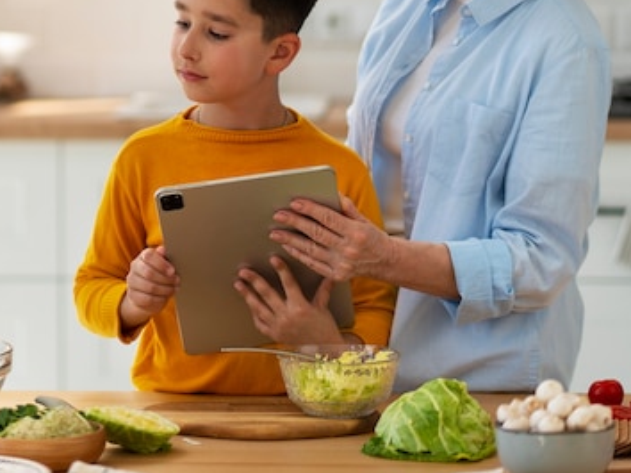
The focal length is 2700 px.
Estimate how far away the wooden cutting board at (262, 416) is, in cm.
303.7
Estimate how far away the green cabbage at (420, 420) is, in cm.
294.4
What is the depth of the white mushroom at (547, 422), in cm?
280.2
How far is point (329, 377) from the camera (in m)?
3.066
